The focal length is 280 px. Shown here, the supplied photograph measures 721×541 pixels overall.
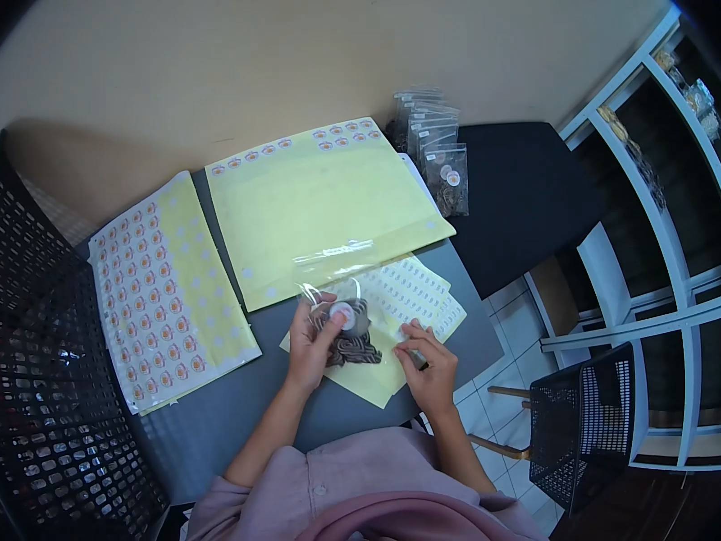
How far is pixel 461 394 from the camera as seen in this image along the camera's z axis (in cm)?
123.6

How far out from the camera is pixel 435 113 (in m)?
0.442

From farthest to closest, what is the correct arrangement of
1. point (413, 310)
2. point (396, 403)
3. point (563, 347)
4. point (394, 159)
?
point (563, 347) > point (394, 159) > point (413, 310) > point (396, 403)

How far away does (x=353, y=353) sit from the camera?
0.998 feet

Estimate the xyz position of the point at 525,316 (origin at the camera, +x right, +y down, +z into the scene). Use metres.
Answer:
(0.990, 0.262, 1.433)

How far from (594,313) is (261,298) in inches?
73.98

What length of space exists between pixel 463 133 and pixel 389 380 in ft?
2.151

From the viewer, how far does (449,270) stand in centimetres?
41.9

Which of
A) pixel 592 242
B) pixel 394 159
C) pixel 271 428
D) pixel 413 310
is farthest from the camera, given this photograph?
pixel 592 242

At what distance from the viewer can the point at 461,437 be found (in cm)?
30.3

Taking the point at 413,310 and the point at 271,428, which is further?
the point at 413,310

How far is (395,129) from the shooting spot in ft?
1.673

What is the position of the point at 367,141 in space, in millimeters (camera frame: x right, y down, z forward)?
(15, -237, 472)

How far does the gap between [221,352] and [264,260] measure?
140mm

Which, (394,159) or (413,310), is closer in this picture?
(413,310)

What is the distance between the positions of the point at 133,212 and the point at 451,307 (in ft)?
1.821

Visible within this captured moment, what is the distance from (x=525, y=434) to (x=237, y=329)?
5.529ft

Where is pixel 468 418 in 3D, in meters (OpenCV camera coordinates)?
(0.572, 0.762, 1.223)

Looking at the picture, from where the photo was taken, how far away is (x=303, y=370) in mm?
287

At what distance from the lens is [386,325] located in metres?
0.377

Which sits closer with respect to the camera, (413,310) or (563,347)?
(413,310)

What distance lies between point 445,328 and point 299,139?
0.398 meters

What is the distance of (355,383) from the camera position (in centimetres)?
35.0
